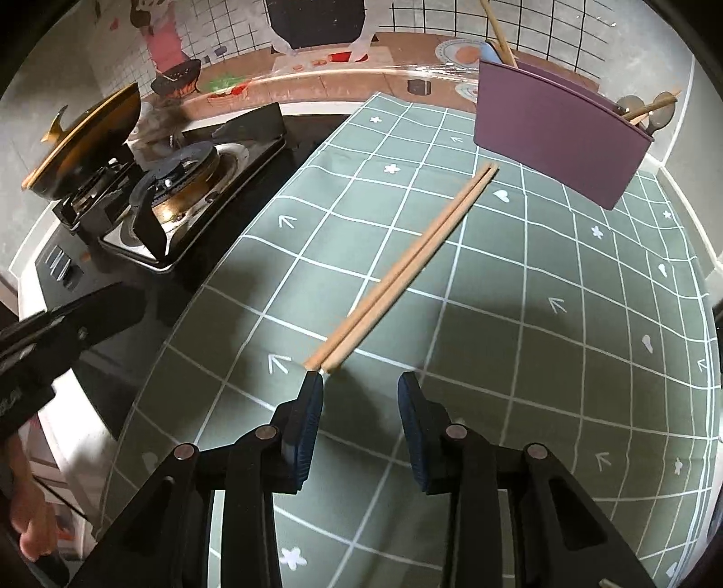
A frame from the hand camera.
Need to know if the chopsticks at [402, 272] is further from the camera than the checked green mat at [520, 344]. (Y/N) Y
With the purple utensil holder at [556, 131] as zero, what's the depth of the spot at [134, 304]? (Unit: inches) -2.9in
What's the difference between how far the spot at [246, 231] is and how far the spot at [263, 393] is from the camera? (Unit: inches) 2.1in
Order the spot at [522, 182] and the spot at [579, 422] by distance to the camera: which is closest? the spot at [579, 422]
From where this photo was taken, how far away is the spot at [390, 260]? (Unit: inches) 7.0in
